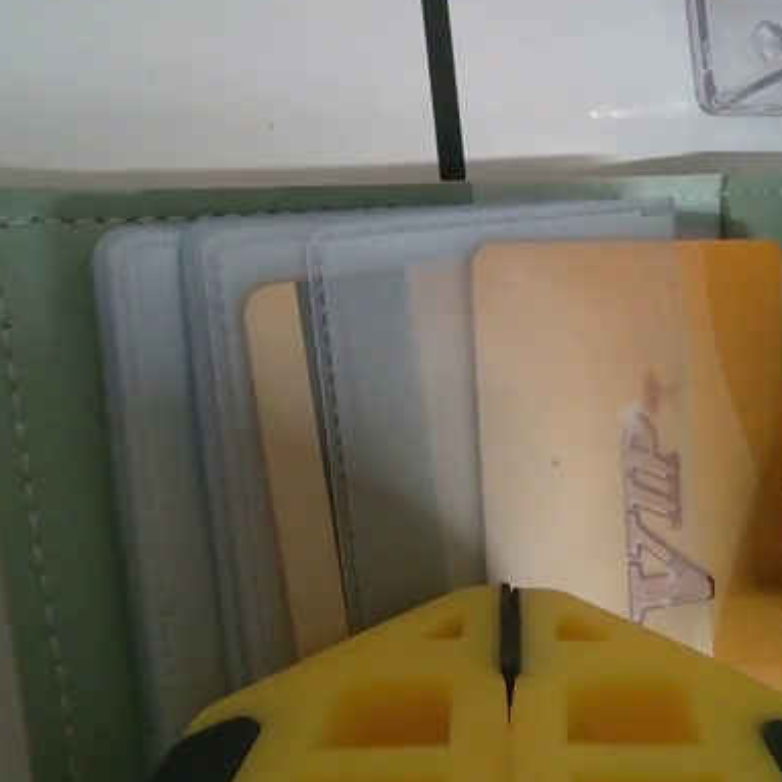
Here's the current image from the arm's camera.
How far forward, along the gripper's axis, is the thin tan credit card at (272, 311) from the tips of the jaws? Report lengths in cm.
0.6 centimeters

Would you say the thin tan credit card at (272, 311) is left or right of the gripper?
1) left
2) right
1) left

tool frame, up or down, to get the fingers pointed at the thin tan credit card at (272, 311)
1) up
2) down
1) up

